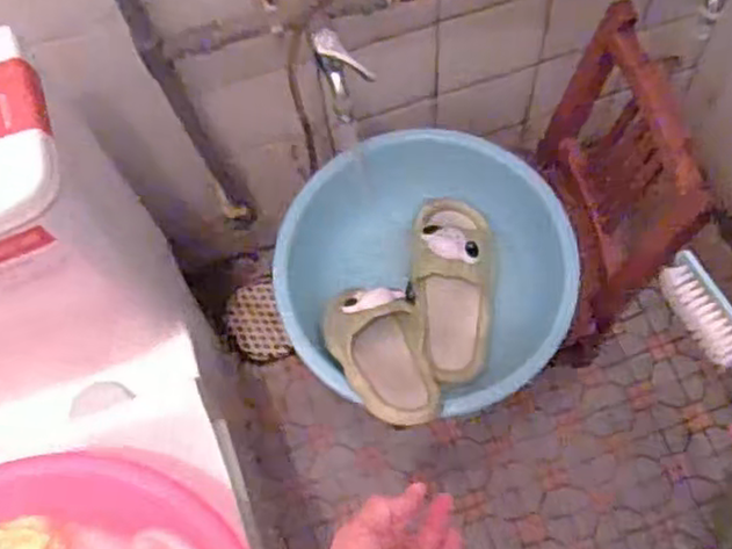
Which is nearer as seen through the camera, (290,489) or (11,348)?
(11,348)

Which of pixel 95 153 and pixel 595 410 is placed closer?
pixel 95 153

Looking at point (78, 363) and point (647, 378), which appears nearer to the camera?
point (78, 363)

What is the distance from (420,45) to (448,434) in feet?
1.996

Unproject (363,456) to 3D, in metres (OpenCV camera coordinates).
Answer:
(-0.003, 0.281, 1.274)

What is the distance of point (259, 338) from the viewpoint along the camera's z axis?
1.334 meters

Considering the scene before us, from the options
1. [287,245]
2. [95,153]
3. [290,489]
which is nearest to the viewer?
[95,153]

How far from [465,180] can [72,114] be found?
0.423 m

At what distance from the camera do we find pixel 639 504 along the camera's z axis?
118.1 centimetres

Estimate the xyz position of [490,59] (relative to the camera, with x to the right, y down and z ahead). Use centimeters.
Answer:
(16.2, -27.9, 106.4)

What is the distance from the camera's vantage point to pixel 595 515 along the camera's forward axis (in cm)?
119.3

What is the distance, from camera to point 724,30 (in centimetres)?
111.8

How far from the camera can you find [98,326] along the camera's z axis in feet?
3.226

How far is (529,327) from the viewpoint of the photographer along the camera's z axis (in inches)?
37.02

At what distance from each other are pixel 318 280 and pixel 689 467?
63.9 centimetres

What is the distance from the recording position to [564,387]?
4.235 feet

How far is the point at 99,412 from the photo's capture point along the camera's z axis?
3.007 ft

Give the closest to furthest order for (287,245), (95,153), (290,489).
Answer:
(95,153)
(287,245)
(290,489)

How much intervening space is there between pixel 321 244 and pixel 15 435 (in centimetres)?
38.6

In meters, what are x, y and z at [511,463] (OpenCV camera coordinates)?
(0.221, 0.288, 1.240)

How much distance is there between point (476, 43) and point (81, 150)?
1.622 feet

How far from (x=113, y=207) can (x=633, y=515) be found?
2.731 ft

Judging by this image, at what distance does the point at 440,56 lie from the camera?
40.60 inches
